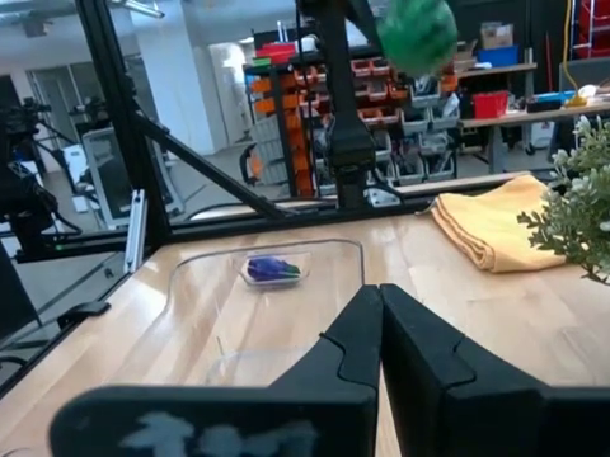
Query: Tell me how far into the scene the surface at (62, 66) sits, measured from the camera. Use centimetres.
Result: around 374.7cm
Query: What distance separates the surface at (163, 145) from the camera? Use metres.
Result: around 0.696m
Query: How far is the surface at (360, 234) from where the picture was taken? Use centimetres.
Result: around 64.7cm
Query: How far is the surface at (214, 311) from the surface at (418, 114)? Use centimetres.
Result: around 173.7cm
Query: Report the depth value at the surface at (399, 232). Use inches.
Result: around 24.5in
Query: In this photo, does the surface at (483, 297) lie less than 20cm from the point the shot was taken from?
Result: no
